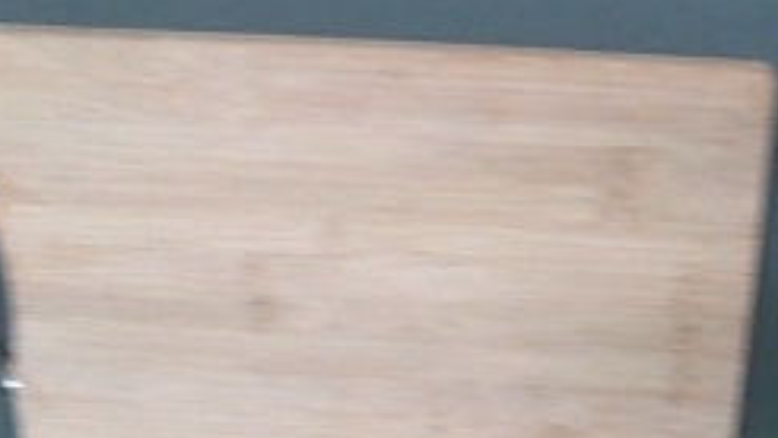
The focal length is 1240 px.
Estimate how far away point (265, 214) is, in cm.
52.4
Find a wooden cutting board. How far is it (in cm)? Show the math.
Location: (322, 280)
Edge pixels: (0, 268), (751, 313)
Span in the image = √((751 − 0)² + (313 − 268)²) = 752 px
True span ≈ 33.0 cm
Depth = focal length × true span / span in the image = 1240 × 33.0 / 752 = 54.4 cm
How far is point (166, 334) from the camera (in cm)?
55.0
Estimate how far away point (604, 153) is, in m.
0.51
